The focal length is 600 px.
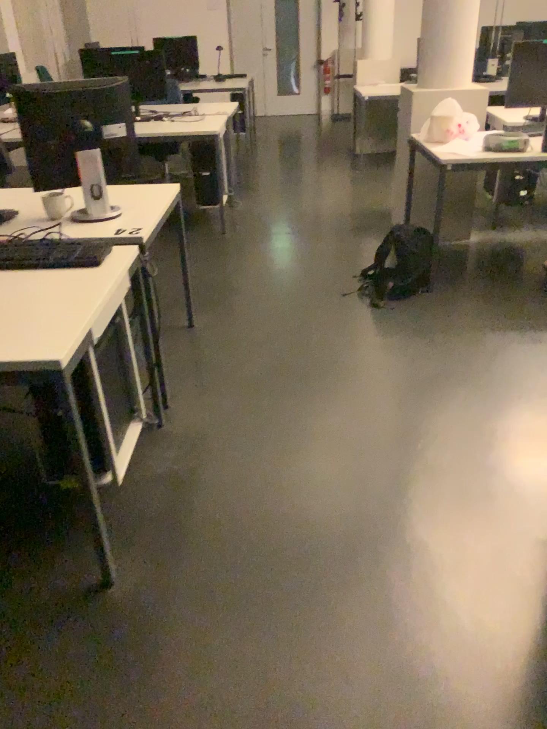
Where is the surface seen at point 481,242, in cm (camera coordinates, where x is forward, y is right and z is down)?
(403, 140, -77)

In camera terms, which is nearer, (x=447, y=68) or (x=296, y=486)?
(x=296, y=486)

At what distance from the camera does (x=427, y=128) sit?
12.1 feet

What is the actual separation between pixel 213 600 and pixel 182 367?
4.37 ft

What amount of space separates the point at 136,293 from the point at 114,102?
74 centimetres

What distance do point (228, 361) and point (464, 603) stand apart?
155 centimetres

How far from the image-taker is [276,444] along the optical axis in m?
2.26

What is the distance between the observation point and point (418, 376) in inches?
104

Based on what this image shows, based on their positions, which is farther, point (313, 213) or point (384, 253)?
point (313, 213)

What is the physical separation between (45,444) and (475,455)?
57.6 inches

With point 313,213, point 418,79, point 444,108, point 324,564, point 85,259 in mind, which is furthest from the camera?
point 313,213

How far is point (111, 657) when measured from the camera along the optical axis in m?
1.50

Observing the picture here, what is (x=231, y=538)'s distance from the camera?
1.84 metres

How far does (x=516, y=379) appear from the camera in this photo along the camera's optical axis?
2578mm

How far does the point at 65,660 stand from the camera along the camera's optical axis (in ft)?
4.92

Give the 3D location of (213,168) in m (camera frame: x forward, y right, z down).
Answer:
(4.63, -0.45, -1.46)

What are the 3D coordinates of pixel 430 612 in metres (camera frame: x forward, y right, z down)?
(1.59, 0.42, 0.68)

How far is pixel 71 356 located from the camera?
1.41 m

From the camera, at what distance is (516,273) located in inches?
144

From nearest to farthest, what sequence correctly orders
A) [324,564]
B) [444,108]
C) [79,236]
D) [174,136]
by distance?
[324,564]
[79,236]
[444,108]
[174,136]

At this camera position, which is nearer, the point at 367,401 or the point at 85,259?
the point at 85,259

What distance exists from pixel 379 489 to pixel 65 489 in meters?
1.05

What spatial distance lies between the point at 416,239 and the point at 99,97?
5.97 ft
